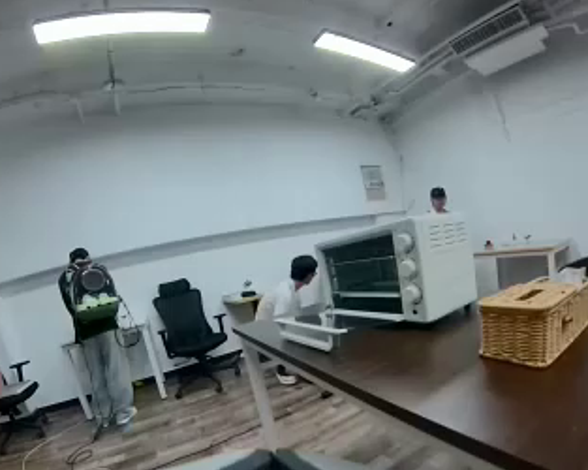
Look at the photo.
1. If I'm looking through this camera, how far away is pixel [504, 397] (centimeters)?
Roughly 28.7 cm from the viewpoint.
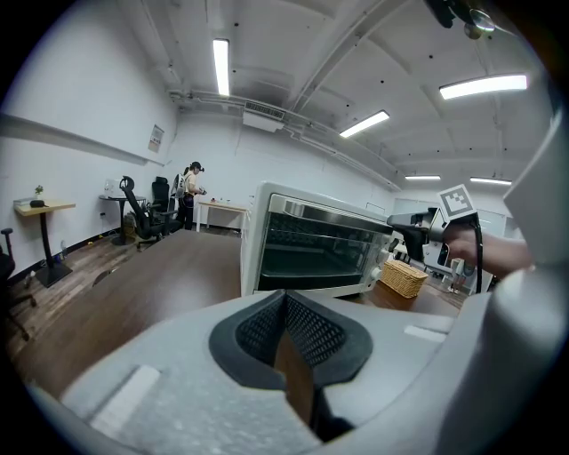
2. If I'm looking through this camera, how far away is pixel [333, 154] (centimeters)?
Roughly 361.0 cm from the viewpoint.
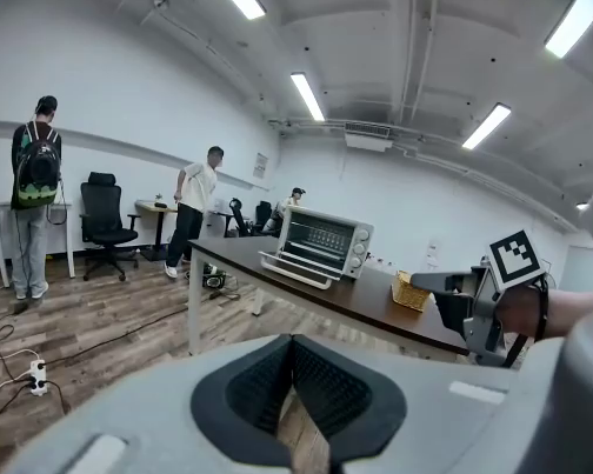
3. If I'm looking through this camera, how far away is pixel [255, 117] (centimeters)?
Roughly 348.1 cm from the viewpoint.
